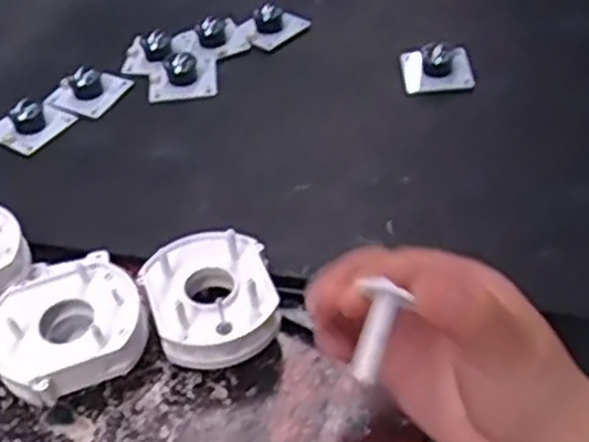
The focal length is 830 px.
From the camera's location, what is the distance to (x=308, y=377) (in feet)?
1.284

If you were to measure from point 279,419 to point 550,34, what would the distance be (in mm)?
358

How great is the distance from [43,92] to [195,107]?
10.6cm

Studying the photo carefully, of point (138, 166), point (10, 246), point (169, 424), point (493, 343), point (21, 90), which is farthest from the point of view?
point (21, 90)

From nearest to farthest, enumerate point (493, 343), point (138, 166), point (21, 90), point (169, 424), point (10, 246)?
point (493, 343) < point (169, 424) < point (10, 246) < point (138, 166) < point (21, 90)

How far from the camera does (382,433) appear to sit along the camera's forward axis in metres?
0.365

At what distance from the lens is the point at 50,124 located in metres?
0.531

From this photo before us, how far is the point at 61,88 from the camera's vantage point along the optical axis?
0.553 metres

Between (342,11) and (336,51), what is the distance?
0.135ft

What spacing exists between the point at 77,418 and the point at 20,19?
35.2cm

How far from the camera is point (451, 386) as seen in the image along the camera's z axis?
0.316 meters

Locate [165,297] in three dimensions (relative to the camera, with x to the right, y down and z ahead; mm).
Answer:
(-62, 37, 397)

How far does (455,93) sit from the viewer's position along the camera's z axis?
549 millimetres

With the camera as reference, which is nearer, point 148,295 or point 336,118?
point 148,295

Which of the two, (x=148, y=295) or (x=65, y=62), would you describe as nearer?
(x=148, y=295)

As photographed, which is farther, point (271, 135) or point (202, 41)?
point (202, 41)

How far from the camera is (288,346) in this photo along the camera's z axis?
402 mm

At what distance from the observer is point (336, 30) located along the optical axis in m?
0.614

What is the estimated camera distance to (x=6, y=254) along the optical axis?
41.2cm

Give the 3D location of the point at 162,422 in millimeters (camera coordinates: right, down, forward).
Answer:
(-60, 92, 375)

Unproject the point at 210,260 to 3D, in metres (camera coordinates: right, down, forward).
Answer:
(-0.041, 0.019, 0.405)

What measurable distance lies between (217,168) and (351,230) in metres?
0.096

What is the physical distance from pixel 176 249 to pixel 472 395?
16.7cm
